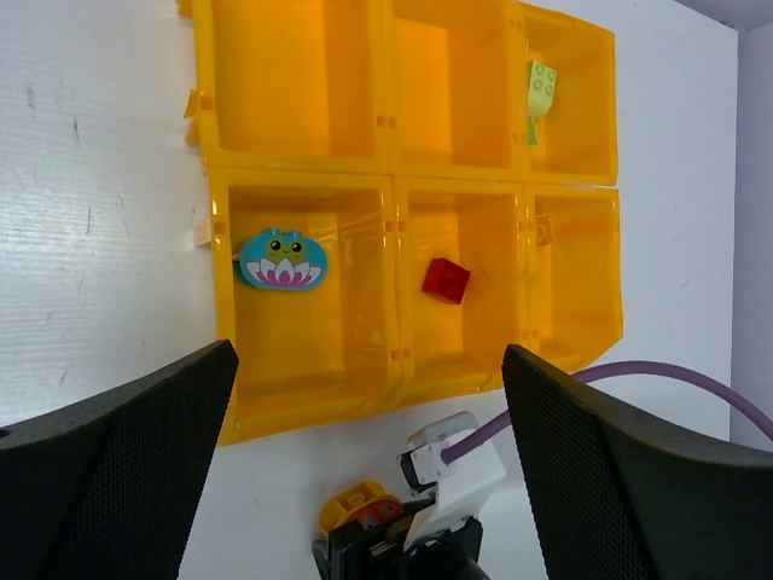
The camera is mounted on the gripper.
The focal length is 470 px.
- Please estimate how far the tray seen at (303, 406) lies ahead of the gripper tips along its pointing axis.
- Around 6.9 cm
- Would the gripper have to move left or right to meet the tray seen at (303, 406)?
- Left
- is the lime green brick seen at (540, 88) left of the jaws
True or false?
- False
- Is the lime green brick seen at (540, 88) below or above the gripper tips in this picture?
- Above
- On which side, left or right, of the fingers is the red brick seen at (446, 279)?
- Right
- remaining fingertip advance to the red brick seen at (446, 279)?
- Around 18.9 cm
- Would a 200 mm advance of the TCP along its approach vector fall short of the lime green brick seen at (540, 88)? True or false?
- True
